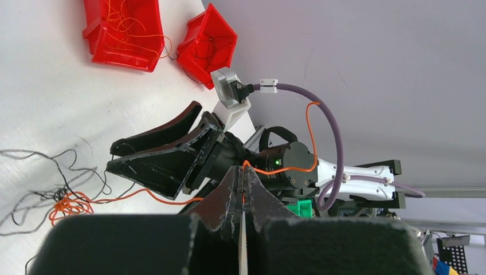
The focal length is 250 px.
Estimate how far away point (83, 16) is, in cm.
44.7
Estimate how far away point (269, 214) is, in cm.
7.7
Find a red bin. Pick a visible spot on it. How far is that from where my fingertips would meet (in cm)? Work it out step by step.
Where the fingertips would meet: at (243, 170), depth ≈ 14.9 cm
Red bin: at (206, 48), depth ≈ 69.2 cm
Ahead = object depth - fingertip depth = 69.2 - 14.9 = 54.3 cm
Right of the fingertips ≈ -10.9 cm
Down from the fingertips ≈ -27.4 cm
Straight-line distance = √(ahead² + right² + down²) = √(54.3² + (-10.9)² + (-27.4)²) = 61.8 cm
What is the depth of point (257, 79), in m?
0.828
